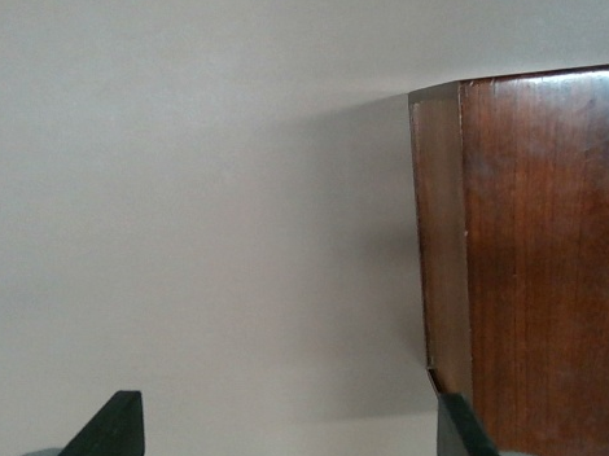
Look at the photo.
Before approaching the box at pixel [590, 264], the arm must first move 218 millimeters right and 15 millimeters up.
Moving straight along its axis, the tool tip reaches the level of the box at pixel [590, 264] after 225 millimeters.
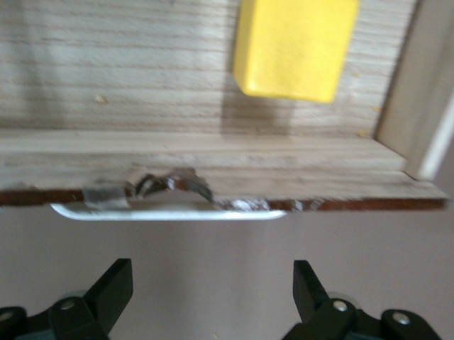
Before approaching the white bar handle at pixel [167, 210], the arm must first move 30 millimeters left and 36 millimeters up.
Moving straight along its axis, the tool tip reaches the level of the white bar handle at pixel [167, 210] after 17 millimeters.
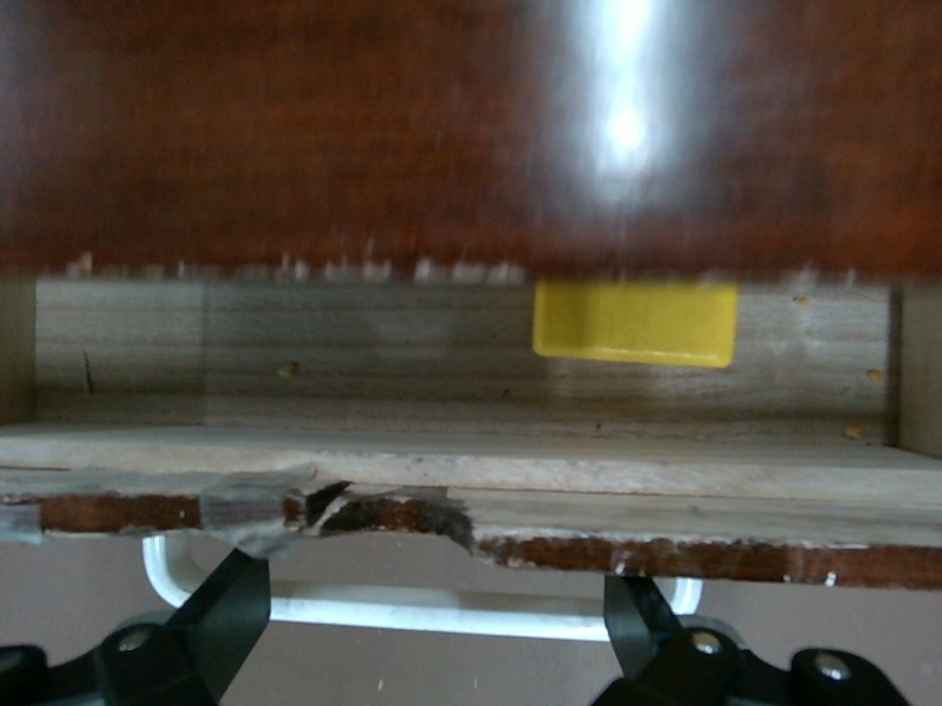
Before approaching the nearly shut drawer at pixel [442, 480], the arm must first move 3 millimeters right and 41 millimeters up.
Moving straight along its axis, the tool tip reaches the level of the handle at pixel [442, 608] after 19 millimeters.
